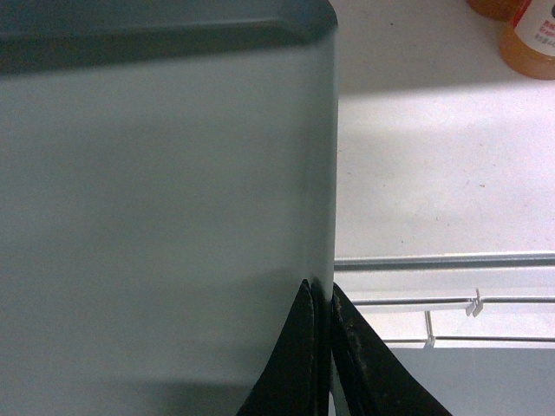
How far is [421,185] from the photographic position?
23.4cm

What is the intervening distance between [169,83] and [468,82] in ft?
0.729

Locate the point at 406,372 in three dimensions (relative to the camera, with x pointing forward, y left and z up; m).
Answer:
(0.068, -0.024, -0.031)

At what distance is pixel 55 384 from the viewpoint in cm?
10.6

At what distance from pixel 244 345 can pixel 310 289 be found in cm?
2.9

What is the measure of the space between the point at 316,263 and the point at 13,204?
4.60 inches

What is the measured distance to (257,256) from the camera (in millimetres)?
113

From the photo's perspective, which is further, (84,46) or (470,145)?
(470,145)

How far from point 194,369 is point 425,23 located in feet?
1.013

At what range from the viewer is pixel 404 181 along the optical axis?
0.778 feet

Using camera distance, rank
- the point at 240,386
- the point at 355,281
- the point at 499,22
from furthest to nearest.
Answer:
the point at 499,22
the point at 355,281
the point at 240,386

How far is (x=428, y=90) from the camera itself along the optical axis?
0.856 feet

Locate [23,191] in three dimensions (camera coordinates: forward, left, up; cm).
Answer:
(13.3, 9.9, 0.9)

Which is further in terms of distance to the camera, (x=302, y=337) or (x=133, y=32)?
(x=133, y=32)

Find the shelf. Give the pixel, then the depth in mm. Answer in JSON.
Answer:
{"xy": [434, 173], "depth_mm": 236}

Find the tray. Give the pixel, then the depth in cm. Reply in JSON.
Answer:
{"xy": [166, 217], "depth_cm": 12.1}

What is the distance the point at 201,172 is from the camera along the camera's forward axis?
0.420 ft

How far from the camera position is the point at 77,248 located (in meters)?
0.119

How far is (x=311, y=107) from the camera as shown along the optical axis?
0.138 meters
